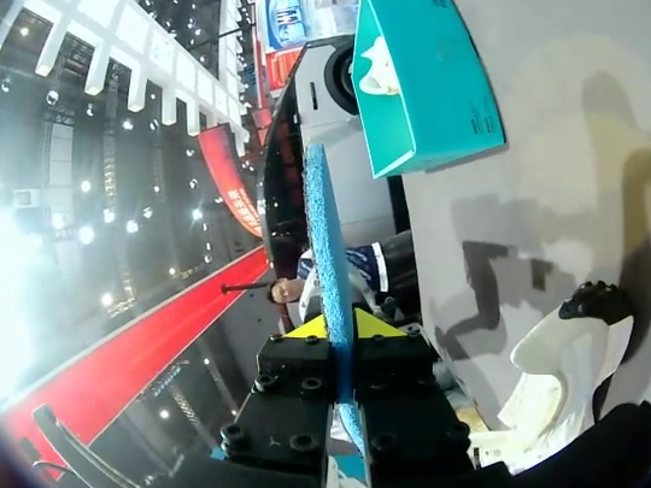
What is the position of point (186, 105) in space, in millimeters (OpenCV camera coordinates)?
(-3828, -3556, 5364)

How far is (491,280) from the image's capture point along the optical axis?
38.5 cm

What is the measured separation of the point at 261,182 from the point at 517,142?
262.6 cm

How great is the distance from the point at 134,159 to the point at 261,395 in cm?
621.2

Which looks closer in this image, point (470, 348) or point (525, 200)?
point (525, 200)

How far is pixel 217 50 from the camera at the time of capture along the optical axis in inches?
214.55

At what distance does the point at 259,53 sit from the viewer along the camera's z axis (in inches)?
218.34

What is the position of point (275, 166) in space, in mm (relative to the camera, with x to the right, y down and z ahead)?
(-549, -821, 2633)

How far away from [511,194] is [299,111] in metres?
2.606

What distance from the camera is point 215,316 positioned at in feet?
19.825

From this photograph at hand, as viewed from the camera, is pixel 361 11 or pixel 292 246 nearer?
pixel 361 11

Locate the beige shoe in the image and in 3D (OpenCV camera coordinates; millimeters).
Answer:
(376,62), at (95, -356, 402)

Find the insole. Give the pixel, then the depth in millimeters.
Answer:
[326, 231], 89 millimeters

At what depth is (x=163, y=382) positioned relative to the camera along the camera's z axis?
14.220ft

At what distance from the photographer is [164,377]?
173.39 inches

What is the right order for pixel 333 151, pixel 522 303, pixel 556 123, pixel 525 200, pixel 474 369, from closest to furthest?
pixel 556 123 < pixel 525 200 < pixel 522 303 < pixel 474 369 < pixel 333 151

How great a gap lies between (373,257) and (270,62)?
20.718 ft

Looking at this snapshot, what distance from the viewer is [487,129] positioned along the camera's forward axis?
25.6 centimetres

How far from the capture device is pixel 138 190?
175.59 inches
